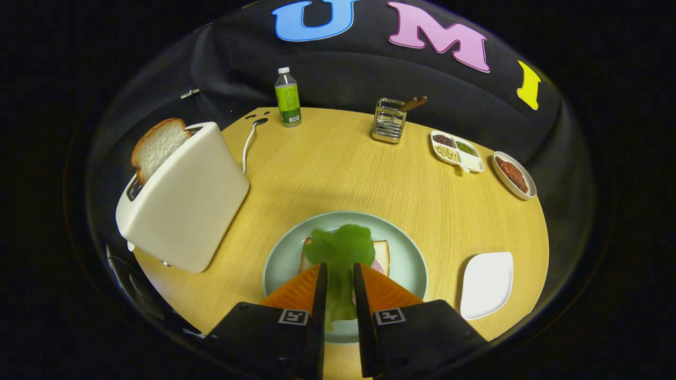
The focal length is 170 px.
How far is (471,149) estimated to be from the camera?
1.286 feet

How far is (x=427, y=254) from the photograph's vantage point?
21.9 cm

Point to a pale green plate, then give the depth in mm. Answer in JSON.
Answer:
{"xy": [406, 253], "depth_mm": 204}

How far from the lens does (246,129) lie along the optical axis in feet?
1.506

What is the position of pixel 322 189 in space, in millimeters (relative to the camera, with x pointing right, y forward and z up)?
(-34, 293, 15)

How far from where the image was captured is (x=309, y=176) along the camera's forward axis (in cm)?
31.3

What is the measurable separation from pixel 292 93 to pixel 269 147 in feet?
0.575

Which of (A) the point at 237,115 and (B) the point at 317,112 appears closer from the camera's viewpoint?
(B) the point at 317,112

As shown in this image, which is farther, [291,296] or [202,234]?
[202,234]

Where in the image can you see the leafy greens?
(340, 245)

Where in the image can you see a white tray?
[487, 285]

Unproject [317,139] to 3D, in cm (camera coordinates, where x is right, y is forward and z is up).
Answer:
(-6.3, 40.7, 16.6)

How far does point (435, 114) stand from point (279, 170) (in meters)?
0.541

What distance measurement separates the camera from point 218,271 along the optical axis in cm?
18.3

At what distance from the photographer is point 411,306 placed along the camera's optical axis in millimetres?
67

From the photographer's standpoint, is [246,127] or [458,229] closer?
[458,229]

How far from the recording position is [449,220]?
25.6 centimetres

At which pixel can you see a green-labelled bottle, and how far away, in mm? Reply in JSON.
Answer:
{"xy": [288, 97], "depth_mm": 360}

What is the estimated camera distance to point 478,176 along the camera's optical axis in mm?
342

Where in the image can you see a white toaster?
(184, 200)

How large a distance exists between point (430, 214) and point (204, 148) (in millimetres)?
349

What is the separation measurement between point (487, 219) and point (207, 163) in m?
0.478

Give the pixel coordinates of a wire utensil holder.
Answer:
[389, 123]
